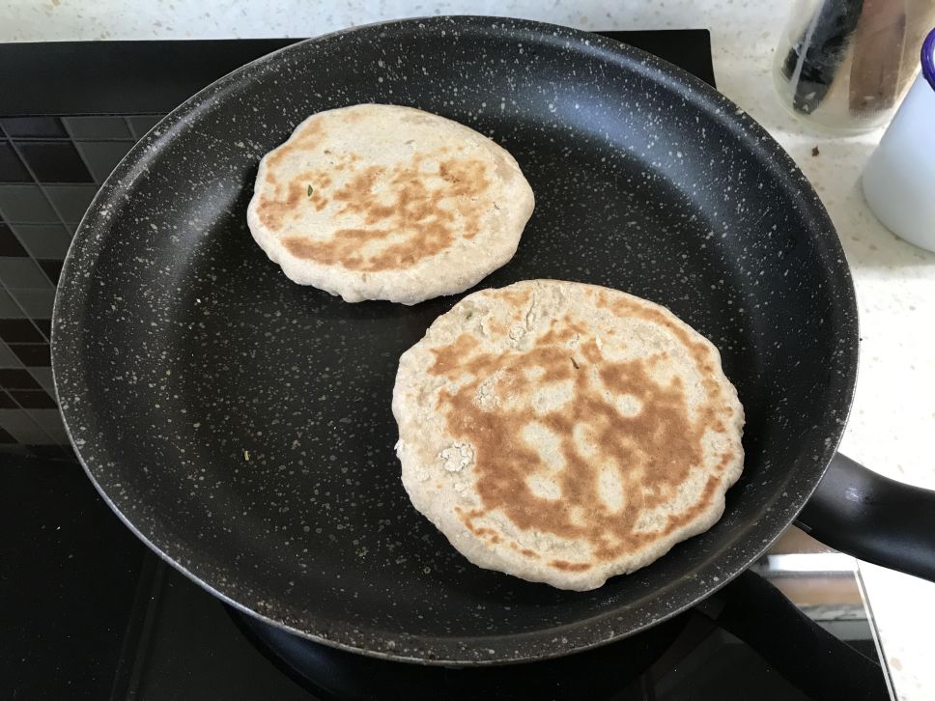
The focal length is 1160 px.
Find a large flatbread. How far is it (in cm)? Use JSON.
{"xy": [564, 431], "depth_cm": 40.2}
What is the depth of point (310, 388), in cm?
42.9
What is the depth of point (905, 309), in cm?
46.1
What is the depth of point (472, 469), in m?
0.395
